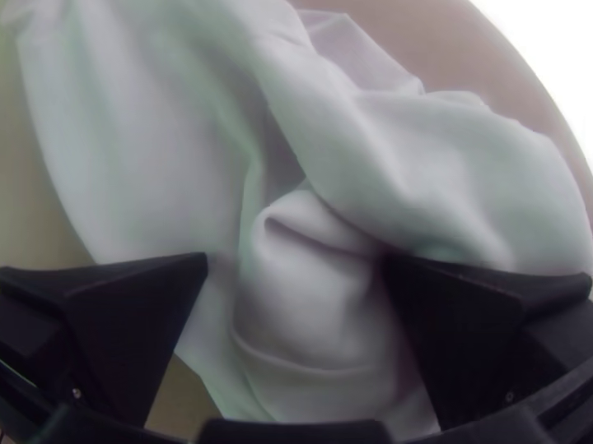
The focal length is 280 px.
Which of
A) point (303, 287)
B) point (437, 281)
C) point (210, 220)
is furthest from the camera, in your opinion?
point (210, 220)

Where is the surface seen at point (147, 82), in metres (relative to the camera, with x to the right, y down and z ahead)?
(-0.083, -0.074, 0.126)

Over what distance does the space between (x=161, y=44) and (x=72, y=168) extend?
93 mm

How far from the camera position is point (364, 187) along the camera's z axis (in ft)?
0.302

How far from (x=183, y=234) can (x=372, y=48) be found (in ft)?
0.456

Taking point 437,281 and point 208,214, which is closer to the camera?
point 437,281

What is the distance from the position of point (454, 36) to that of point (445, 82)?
5.1cm

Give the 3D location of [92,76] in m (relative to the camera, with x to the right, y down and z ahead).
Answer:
(-0.128, -0.085, 0.124)

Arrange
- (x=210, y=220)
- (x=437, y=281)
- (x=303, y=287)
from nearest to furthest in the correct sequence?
(x=437, y=281)
(x=303, y=287)
(x=210, y=220)

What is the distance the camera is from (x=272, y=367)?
0.101 meters

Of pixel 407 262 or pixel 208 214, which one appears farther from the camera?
pixel 208 214

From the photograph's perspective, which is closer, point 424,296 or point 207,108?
point 424,296

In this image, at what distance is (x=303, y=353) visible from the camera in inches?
3.81

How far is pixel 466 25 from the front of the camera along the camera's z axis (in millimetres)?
157

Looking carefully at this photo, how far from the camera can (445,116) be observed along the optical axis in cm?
9.3

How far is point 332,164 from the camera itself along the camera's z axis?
9.4 cm

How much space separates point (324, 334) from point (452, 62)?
0.191m

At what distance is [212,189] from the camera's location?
0.119m

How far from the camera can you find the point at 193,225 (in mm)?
119

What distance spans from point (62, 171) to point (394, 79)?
0.208 meters

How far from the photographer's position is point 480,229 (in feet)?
0.282

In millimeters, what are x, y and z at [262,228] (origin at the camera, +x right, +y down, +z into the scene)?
(-12, 3, 99)

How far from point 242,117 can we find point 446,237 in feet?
0.316
